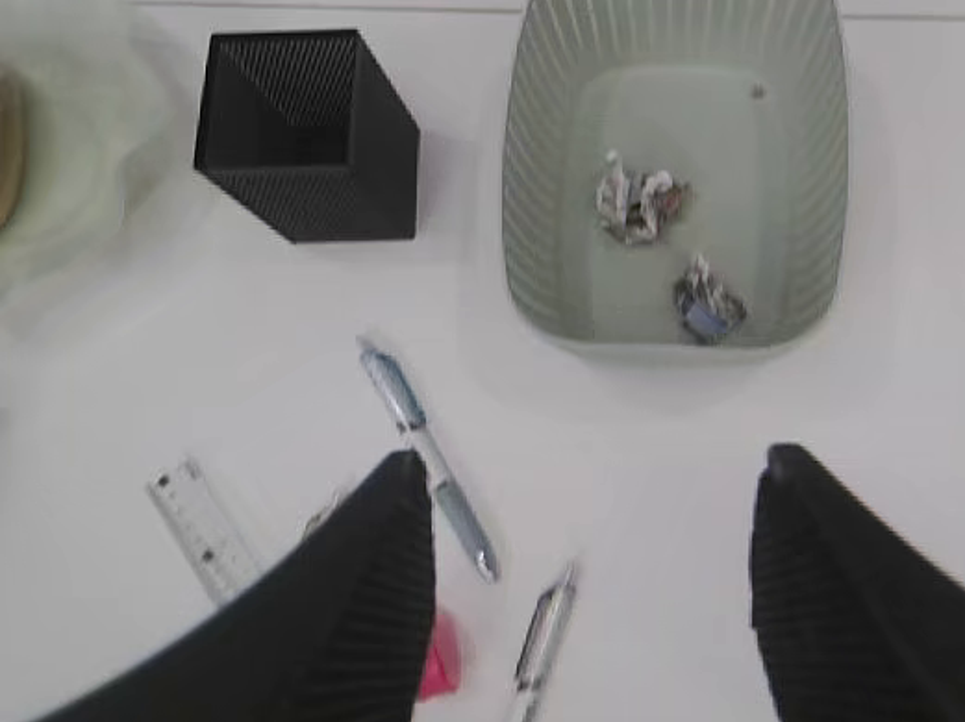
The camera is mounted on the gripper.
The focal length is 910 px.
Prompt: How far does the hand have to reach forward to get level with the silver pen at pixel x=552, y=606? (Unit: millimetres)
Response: 239 millimetres.

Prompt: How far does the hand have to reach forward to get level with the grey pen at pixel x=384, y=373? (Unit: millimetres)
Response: 324 millimetres.

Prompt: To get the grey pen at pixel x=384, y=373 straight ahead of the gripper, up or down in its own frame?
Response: Down.

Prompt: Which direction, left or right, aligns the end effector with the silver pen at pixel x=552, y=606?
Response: Left.

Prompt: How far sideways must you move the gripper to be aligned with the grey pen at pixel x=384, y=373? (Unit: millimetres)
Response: 102 millimetres to the left.

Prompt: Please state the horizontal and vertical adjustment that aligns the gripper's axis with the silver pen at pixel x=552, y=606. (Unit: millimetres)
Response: 13 millimetres to the left / 253 millimetres down.

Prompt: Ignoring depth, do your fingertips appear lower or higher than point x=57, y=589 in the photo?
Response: Higher.

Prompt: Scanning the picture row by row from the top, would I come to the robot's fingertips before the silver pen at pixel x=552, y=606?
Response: Yes.

